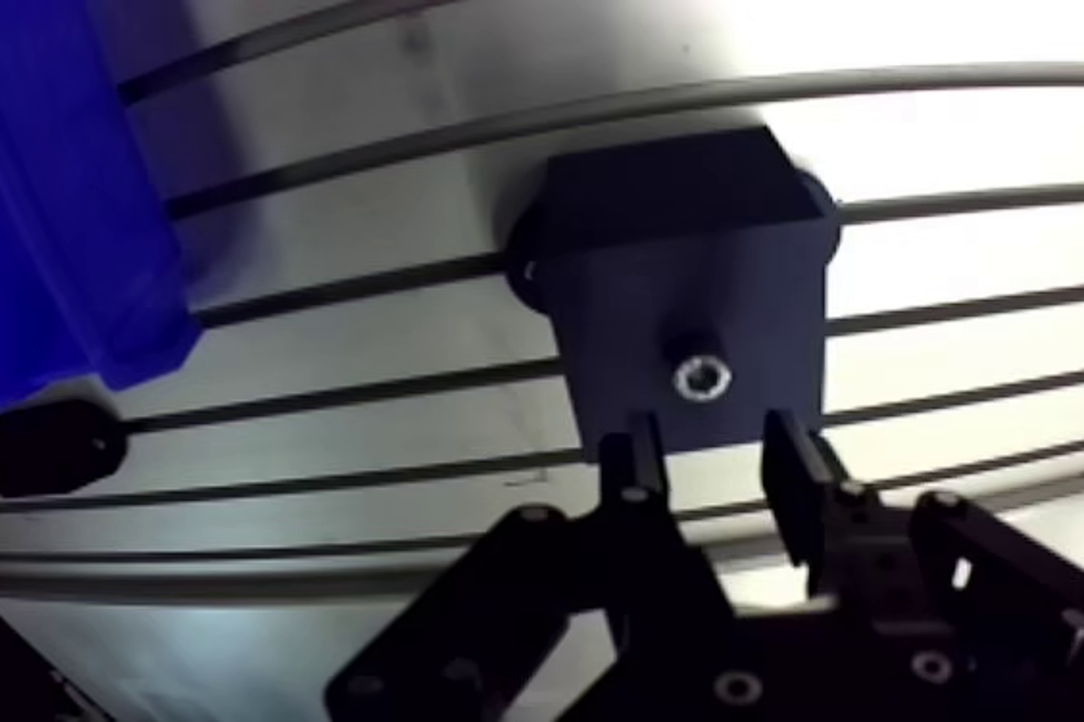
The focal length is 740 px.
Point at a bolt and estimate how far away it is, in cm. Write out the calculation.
Position in the image: (700, 379)
Endpoints: (673, 379), (731, 379)
Apparent span = 731 - 673 = 58 px
True span ~ 1.6 cm
Distance from the camera = focal length * true span / apparent span = 740 * 1.6 / 58 = 20.4 cm
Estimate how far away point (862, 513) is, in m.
0.127
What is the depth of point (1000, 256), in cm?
25.9
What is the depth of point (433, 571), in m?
0.379
